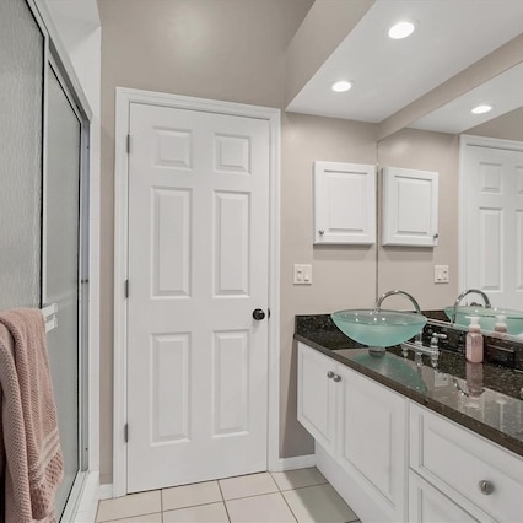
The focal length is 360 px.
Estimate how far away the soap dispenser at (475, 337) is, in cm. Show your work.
Edge pixels: (474, 316), (474, 363)
Actual size ≈ 20.0 cm
Size in pixels = 363 − 316 = 47 px
Distance = focal length × actual size / size in pixels = 360 × 20.0 / 47 = 153.2 cm
